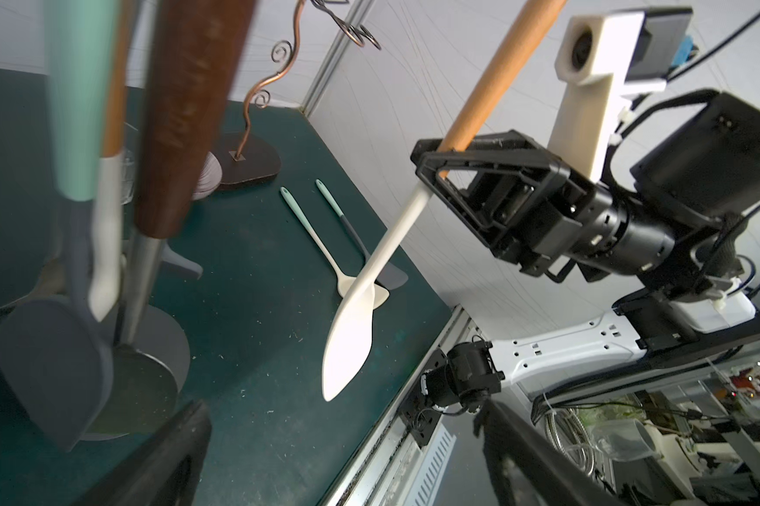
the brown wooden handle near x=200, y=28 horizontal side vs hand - Left.
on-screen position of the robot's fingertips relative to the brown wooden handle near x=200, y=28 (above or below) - Below.
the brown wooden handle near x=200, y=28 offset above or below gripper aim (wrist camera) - Up by 4 inches.
